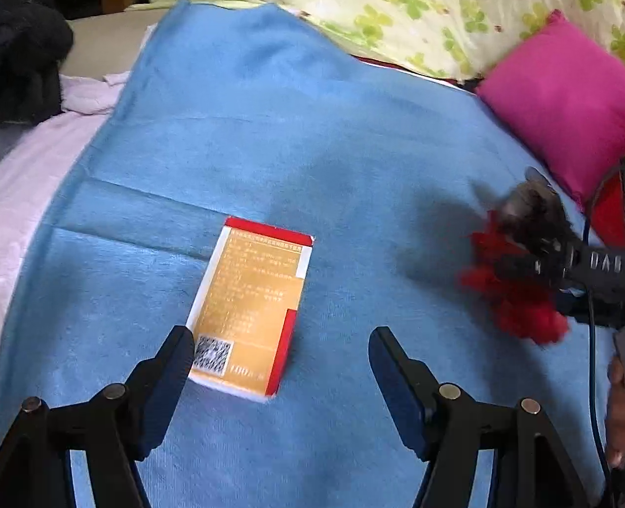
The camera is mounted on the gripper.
Operator: Give the depth of the blue terry-cloth blanket at x=329, y=151 relative to the camera.
Robot: 28.9 cm
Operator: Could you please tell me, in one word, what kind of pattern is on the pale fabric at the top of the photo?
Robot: Floral
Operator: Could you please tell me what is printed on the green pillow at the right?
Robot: The pillow is pink, not green, and looks plain.
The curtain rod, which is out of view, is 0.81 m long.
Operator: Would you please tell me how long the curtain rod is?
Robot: 0.81 m
Operator: please estimate depth for point x=65, y=89
Robot: 29.0 cm
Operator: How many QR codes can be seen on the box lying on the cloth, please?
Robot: One QR code.
